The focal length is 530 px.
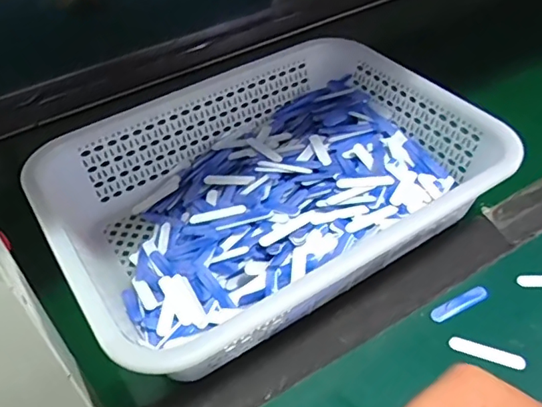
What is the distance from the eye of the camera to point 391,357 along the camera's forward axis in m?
0.382

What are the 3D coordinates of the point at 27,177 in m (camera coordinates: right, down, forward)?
(-0.197, -0.021, 0.427)

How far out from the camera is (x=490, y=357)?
1.247 feet

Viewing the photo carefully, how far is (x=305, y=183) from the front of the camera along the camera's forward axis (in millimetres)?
476

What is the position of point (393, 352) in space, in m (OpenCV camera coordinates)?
(0.089, 0.108, 0.384)

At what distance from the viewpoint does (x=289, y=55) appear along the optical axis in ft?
1.822

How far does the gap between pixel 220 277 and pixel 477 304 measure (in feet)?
0.662

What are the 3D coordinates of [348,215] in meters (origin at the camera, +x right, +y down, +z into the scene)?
(0.065, 0.010, 0.442)

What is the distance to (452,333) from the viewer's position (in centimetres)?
39.2

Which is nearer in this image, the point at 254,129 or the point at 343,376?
the point at 343,376

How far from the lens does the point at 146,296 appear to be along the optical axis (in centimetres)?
42.3

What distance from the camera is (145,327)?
0.398 meters

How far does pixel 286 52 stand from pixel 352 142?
0.121 metres

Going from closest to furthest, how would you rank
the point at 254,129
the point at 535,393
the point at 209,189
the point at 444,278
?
1. the point at 535,393
2. the point at 444,278
3. the point at 209,189
4. the point at 254,129

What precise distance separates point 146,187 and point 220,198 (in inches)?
3.35

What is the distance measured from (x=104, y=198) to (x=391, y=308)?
0.929 ft

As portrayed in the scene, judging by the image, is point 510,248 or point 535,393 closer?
point 535,393

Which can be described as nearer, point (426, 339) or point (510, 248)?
point (426, 339)

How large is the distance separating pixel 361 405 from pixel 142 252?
0.744 ft

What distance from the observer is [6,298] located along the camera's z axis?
197 mm

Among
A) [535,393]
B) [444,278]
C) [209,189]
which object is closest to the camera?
[535,393]

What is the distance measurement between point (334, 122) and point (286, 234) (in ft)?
0.538

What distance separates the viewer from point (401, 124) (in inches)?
20.90
